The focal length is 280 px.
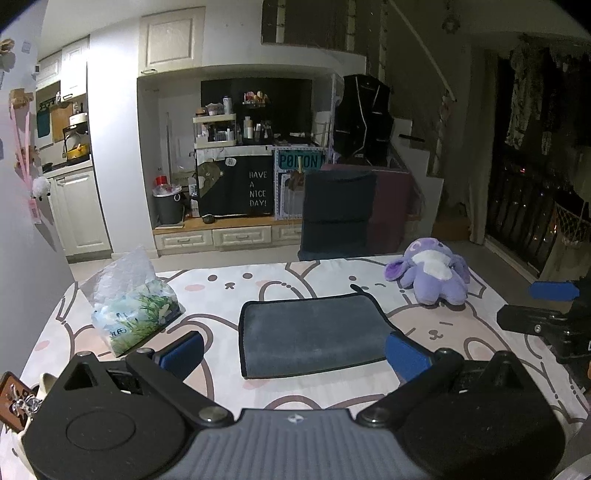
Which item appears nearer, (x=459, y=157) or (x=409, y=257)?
(x=409, y=257)

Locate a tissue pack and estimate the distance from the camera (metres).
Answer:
[133,314], 0.443 metres

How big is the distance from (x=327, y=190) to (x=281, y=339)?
37.45 inches

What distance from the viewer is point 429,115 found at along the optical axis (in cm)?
194.3

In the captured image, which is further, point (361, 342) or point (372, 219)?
point (372, 219)

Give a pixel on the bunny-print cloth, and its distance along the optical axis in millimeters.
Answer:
[259, 284], 655 millimeters

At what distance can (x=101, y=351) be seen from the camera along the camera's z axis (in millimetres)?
437

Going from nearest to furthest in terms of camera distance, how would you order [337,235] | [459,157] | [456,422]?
[456,422] < [337,235] < [459,157]

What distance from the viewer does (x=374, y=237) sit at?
2192 millimetres

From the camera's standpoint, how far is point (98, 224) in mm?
1927

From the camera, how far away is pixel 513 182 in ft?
7.119

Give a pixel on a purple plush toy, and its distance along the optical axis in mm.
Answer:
(432, 273), 604 mm

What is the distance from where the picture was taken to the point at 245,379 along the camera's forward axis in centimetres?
43.0

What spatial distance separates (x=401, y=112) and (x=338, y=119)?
0.610 meters

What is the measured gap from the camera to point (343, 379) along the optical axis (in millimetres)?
437

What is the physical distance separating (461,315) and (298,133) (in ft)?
6.968

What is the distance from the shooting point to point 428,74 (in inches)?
68.31

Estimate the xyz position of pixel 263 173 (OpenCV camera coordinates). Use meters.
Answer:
(-0.243, -0.758, 2.070)

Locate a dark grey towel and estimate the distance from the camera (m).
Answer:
(314, 332), 0.514 m

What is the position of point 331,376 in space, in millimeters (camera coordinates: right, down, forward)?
(61, 180, 443)

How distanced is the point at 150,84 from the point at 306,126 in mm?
1431
